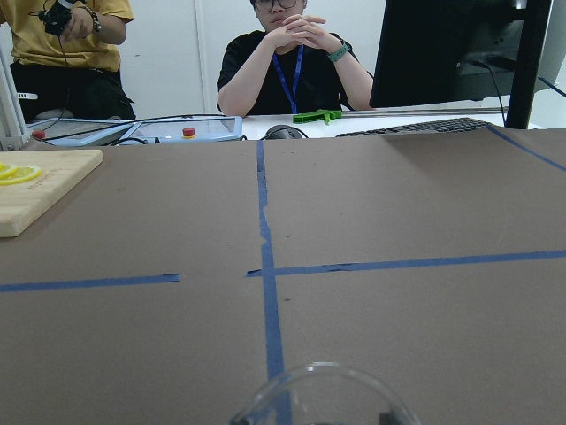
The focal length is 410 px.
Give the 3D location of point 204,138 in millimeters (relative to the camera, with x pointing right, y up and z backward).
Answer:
(-191, 175, -986)

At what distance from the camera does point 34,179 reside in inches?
19.23

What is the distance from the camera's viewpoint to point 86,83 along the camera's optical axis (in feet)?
5.015

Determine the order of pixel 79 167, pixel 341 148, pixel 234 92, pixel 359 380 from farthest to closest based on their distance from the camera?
1. pixel 234 92
2. pixel 341 148
3. pixel 79 167
4. pixel 359 380

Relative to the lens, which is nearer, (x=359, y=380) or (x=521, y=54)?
(x=359, y=380)

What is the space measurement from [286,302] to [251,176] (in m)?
0.267

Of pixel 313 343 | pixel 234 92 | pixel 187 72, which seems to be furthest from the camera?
pixel 187 72

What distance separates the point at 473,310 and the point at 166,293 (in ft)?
0.731

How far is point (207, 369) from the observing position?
24.1 cm

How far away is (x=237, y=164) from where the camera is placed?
58.6cm

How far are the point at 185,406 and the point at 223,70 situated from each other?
128.0 centimetres

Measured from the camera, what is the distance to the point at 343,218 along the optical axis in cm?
42.1

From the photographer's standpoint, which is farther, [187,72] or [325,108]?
[187,72]

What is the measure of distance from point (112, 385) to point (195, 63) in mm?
2425

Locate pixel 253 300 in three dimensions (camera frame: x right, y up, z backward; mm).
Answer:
(-22, -66, -300)

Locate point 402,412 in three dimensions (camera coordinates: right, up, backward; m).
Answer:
(0.062, -0.105, -0.213)

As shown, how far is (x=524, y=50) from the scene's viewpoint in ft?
2.396

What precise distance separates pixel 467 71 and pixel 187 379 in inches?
30.58

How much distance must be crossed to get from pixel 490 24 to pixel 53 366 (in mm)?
851

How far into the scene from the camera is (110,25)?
1.563 metres

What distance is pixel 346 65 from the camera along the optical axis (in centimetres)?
123.9

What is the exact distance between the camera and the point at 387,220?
0.417m

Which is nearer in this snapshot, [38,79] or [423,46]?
[423,46]
